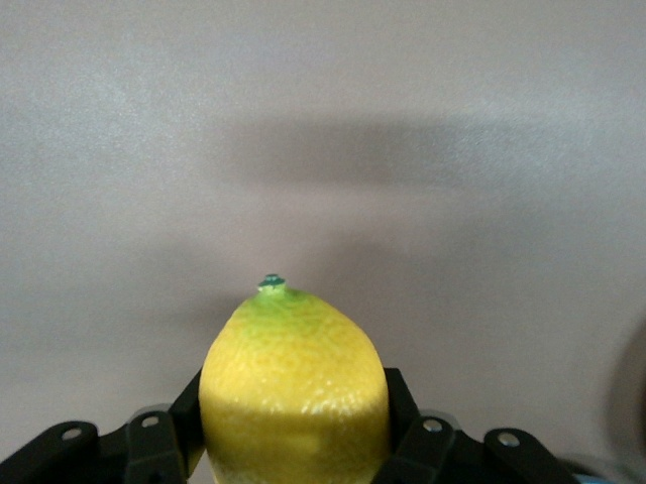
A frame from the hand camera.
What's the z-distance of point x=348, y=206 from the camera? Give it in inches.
8.0 in.
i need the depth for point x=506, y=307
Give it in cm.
23.1 cm.
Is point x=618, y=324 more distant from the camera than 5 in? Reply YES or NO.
YES.
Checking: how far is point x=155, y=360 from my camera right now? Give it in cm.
21.4 cm.
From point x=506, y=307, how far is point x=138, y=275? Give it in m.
0.207 m.
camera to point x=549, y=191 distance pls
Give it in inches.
8.5 in.
